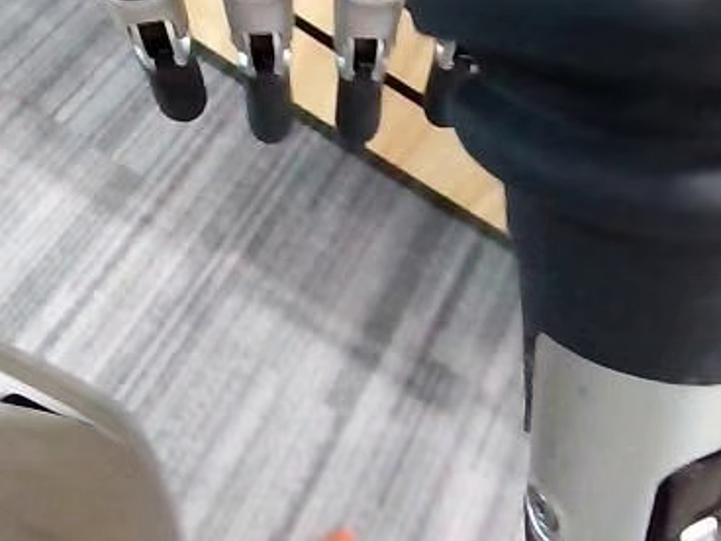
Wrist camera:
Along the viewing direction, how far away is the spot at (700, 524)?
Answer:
~87 millimetres
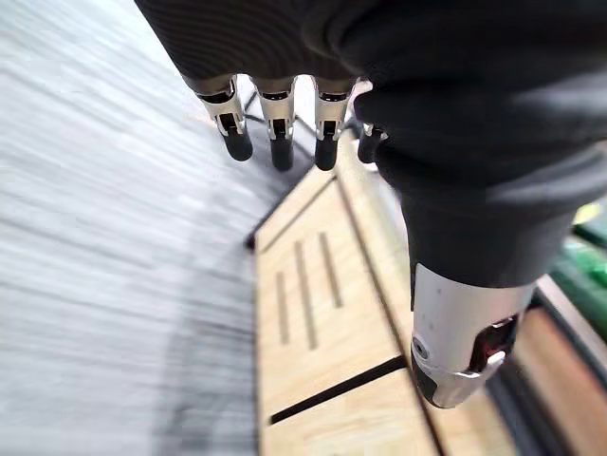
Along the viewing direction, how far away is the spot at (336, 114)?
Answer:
~137 millimetres
